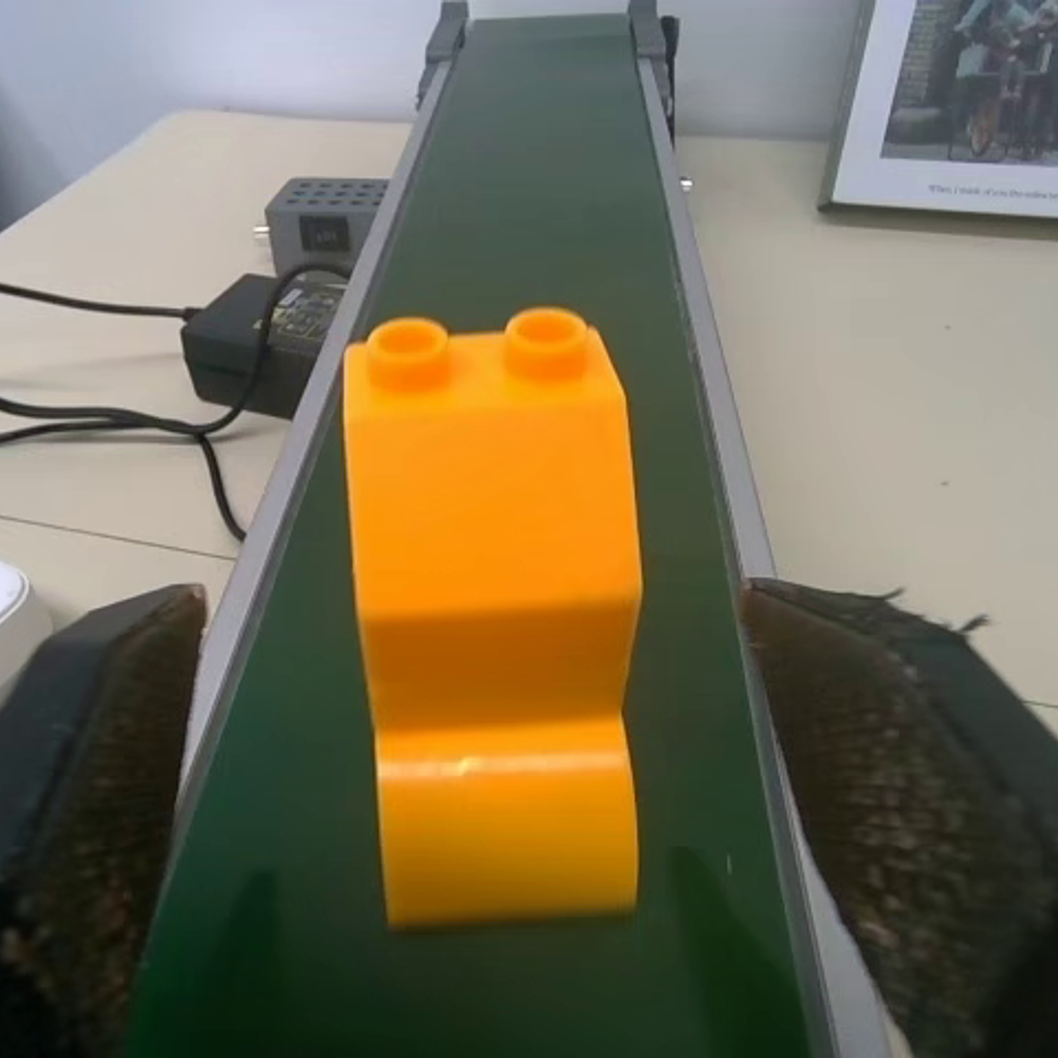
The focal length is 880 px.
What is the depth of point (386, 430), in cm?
9.3
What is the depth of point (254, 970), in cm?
10.6
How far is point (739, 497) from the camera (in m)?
0.170
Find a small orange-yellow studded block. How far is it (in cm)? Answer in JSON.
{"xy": [490, 486], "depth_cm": 9.2}
